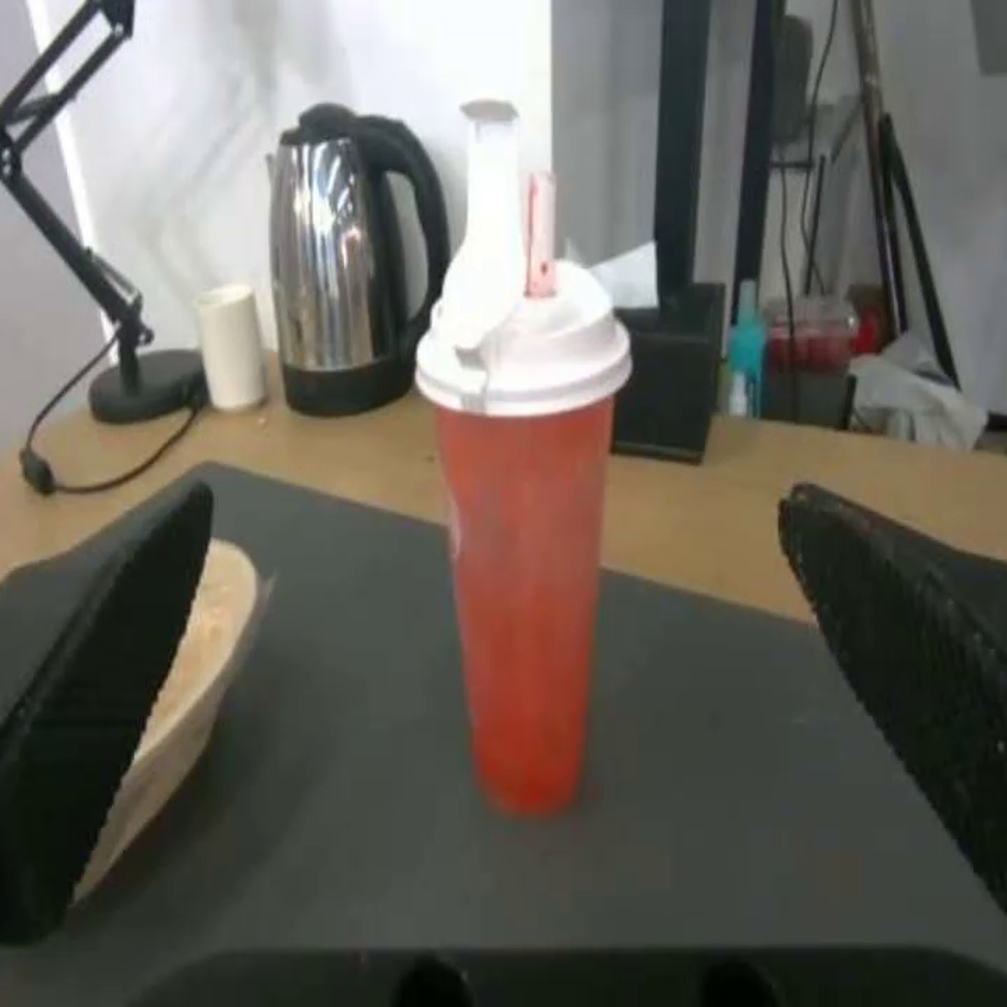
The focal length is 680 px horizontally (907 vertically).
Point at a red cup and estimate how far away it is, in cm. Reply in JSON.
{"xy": [522, 473], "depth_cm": 25.8}
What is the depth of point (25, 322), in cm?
108.8
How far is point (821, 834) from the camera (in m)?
0.318
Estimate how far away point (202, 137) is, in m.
0.914
